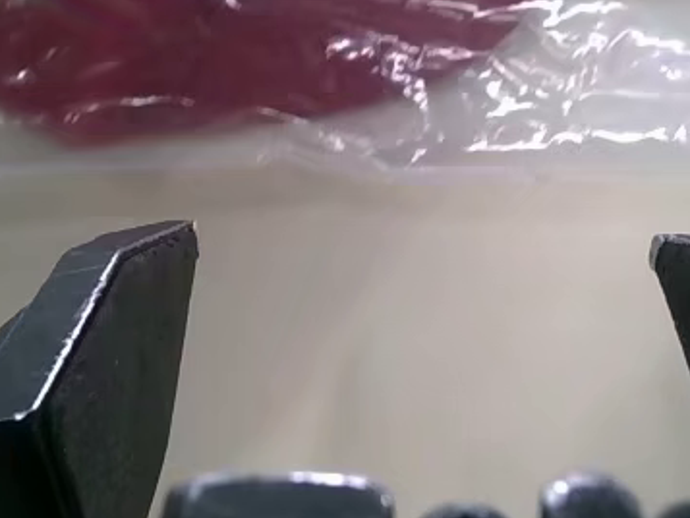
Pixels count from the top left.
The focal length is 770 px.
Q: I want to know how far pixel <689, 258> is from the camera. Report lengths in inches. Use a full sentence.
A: Relative to the camera, pixel <689, 258> sits at a depth of 3.6 in.
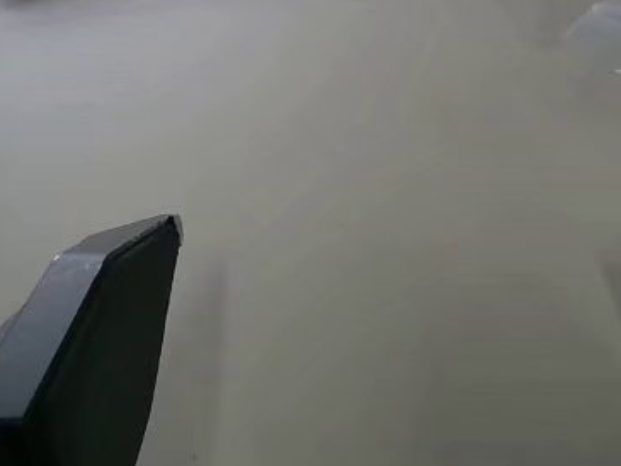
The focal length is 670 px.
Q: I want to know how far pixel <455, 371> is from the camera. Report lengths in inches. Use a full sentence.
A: Relative to the camera, pixel <455, 371> sits at a depth of 4.5 in.
